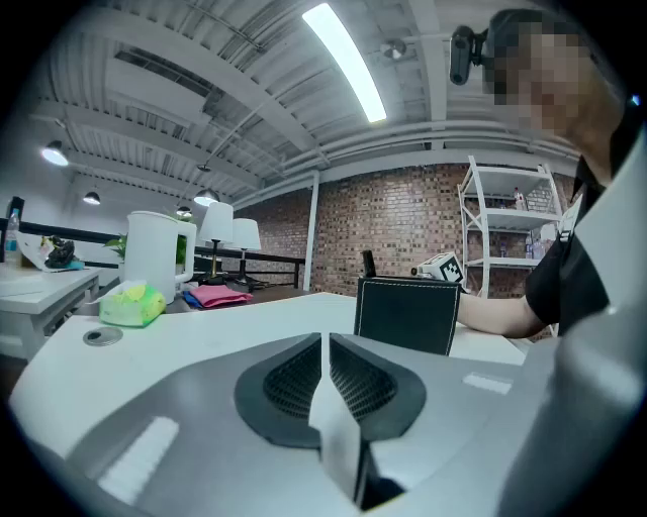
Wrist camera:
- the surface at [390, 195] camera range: 2.0 m
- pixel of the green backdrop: Green backdrop not found
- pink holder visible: No
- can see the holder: Yes
